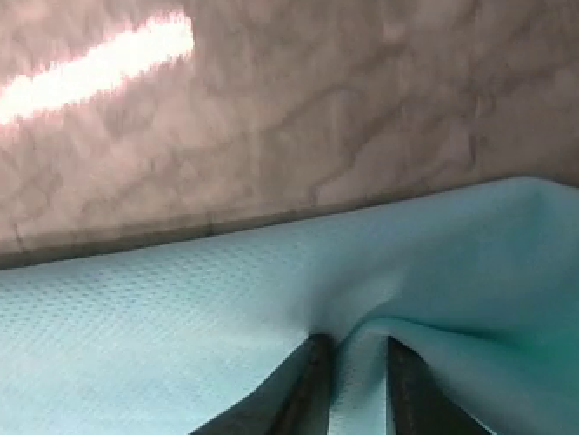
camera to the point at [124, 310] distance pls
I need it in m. The point at [124, 310] sits about 0.135 metres away.
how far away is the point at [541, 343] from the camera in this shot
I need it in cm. 12.6 centimetres from the camera.
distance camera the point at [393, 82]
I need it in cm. I'd estimate 10.6 centimetres.
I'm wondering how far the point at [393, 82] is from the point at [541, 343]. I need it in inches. Straight line: 2.3 inches.
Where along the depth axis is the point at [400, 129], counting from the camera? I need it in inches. Maybe 4.4 inches.
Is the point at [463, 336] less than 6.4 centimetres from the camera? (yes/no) no
